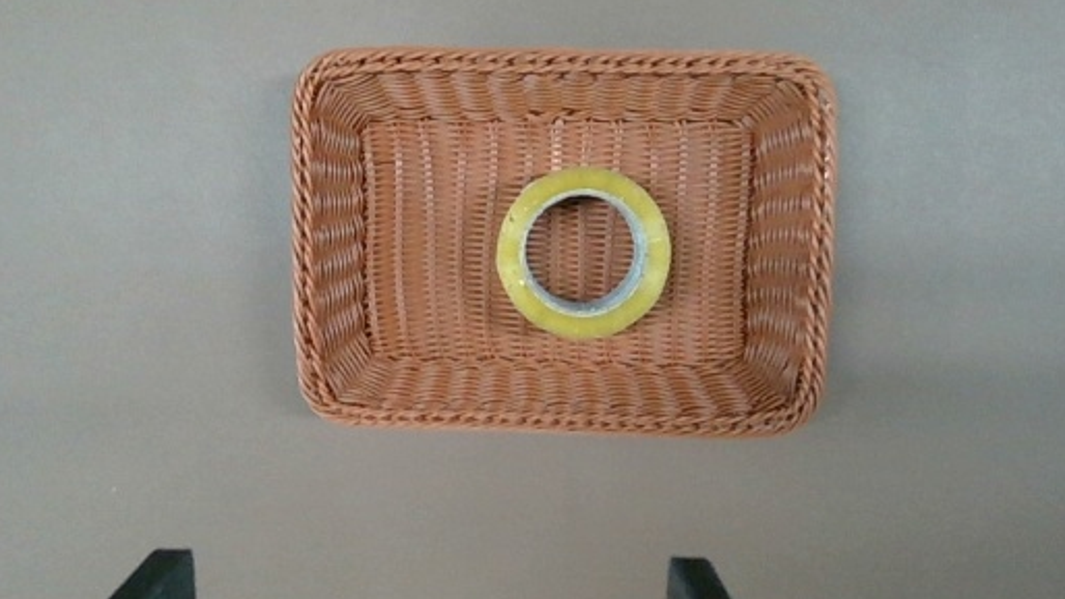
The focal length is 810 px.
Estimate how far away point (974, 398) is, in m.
0.577
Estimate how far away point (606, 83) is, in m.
0.523
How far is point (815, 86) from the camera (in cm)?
49.8
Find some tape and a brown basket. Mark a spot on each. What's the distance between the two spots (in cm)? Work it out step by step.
Tape: at (597, 318), depth ≈ 54.0 cm
Brown basket: at (419, 144), depth ≈ 57.0 cm
Difference across the image ≈ 17.3 cm
Depth difference = 57.0 - 54.0 = 3.0 cm
Total distance = √(difference across the image² + depth difference²) = √(17.3² + 3.0²) = 17.6 cm
